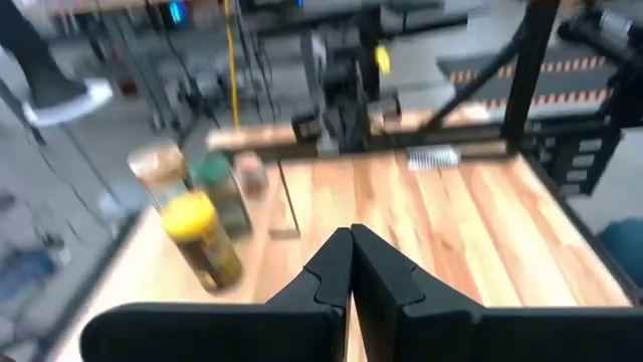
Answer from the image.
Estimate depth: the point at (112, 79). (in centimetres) 280.9
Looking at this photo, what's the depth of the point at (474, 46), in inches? 127.6
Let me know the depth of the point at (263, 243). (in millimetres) 410
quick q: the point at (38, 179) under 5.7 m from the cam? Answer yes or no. Yes.
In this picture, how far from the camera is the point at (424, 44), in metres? 3.452
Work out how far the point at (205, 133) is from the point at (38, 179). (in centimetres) 123.8
